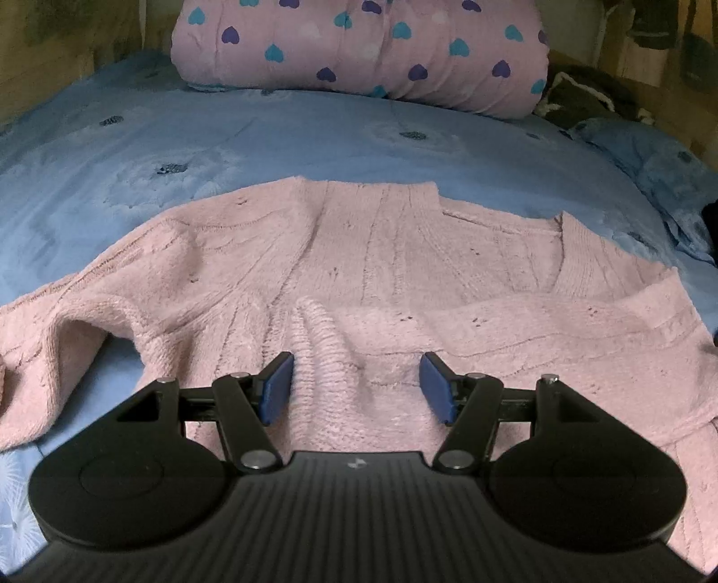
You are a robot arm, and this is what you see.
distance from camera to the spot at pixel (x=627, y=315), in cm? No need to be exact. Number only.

21

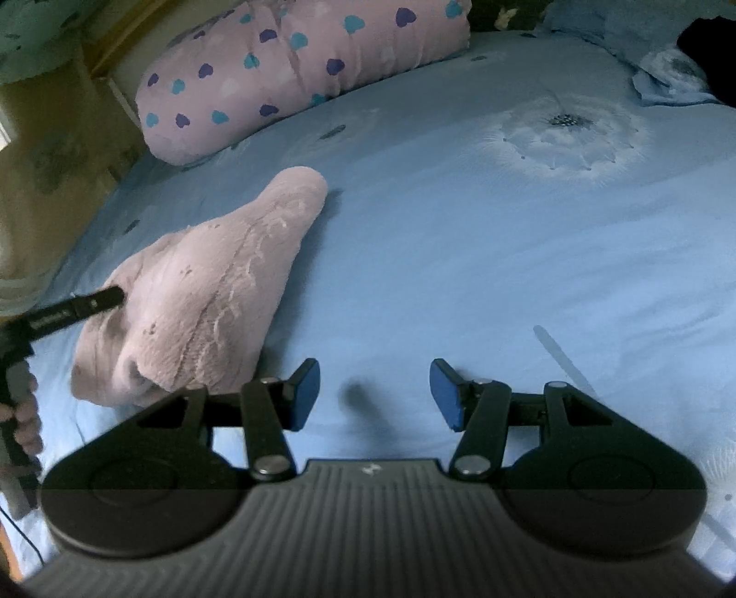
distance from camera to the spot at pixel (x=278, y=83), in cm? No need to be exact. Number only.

63

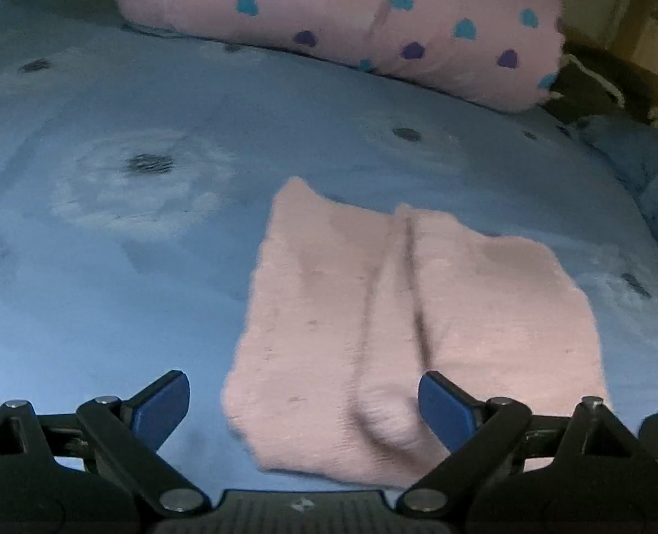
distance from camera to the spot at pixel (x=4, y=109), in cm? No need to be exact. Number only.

38

